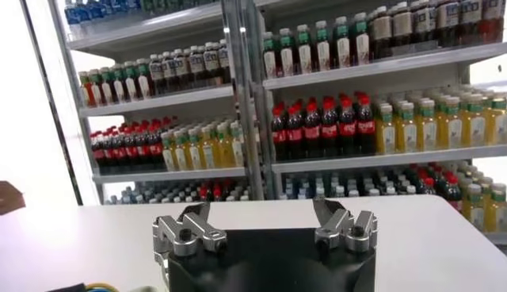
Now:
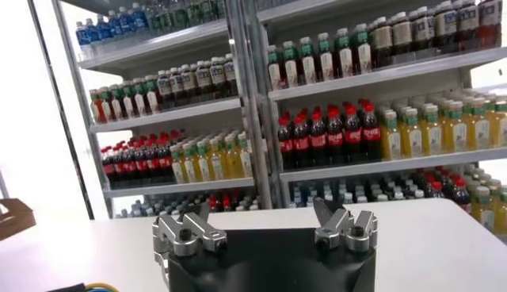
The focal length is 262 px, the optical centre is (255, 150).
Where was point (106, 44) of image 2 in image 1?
[96, 24]
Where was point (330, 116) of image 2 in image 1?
[325, 107]
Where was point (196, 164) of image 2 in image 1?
[188, 152]
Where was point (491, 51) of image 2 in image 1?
[492, 46]
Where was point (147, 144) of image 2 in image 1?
[138, 130]
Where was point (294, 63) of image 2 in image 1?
[290, 51]
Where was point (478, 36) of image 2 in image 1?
[480, 30]
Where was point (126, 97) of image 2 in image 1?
[116, 80]
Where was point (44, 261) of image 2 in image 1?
[21, 247]
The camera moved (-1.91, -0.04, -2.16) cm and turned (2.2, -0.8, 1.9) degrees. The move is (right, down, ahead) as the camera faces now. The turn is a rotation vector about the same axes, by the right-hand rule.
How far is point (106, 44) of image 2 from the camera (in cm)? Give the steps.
Same point in image 1: (96, 24)
Lens distortion: small
Corrected for the turn = (96, 24) rotated by (-2.2, 0.8, -1.9) degrees = (100, 42)
Shift in x = 100 - 106 = -6 px, too small to triangulate
Depth by eye ~ 137.1 cm
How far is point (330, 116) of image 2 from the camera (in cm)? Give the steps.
Same point in image 1: (325, 107)
Lens distortion: small
Corrected for the turn = (325, 107) rotated by (-2.2, 0.8, -1.9) degrees = (327, 115)
Shift in x = 327 - 330 = -3 px, too small to triangulate
Depth by eye ~ 110.6 cm
